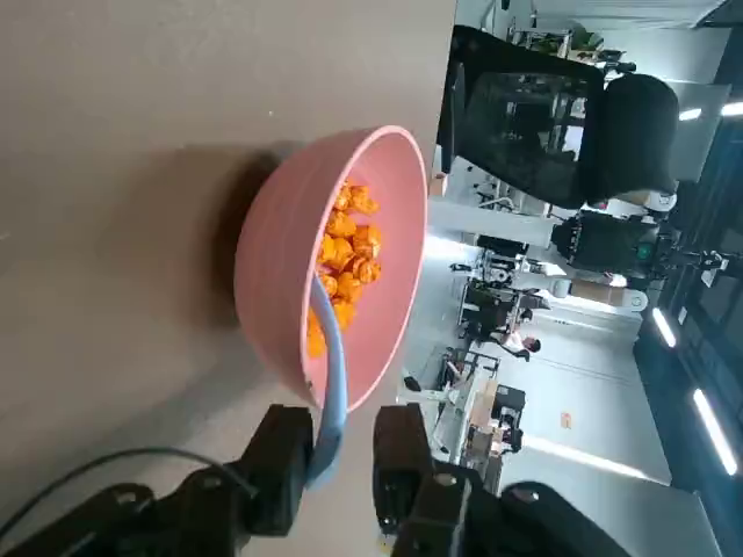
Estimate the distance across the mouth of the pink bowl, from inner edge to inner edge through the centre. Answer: Approximately 13 cm
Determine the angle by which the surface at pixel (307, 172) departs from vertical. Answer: Approximately 18°
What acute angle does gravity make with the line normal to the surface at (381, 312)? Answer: Approximately 79°
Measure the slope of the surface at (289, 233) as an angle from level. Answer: Approximately 71°
